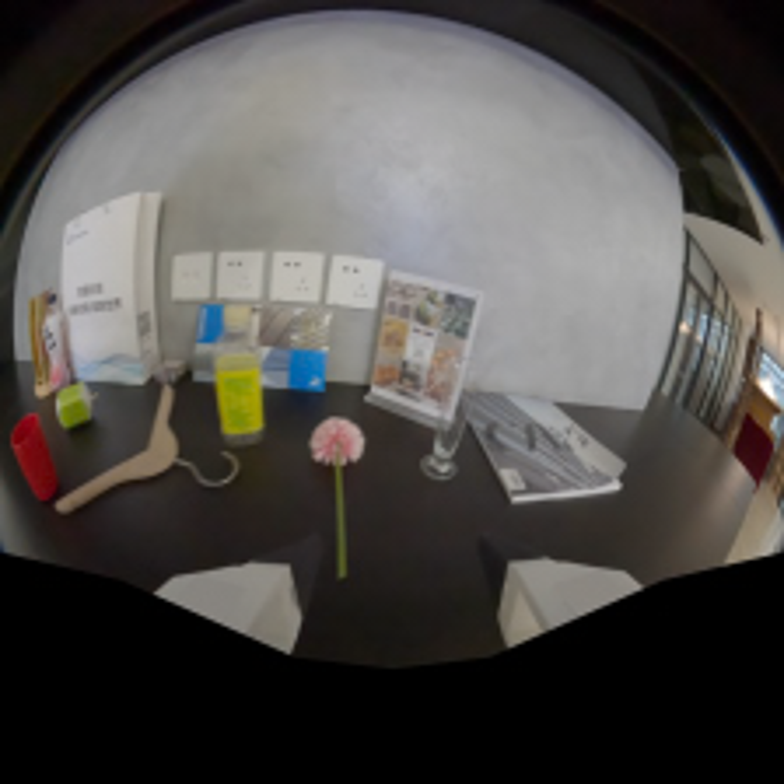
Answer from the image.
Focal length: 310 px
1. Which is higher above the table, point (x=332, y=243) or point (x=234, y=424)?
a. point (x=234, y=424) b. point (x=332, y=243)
b
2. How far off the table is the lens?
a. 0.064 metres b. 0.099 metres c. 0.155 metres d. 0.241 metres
d
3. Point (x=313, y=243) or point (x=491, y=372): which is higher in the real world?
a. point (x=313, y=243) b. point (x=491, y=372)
a
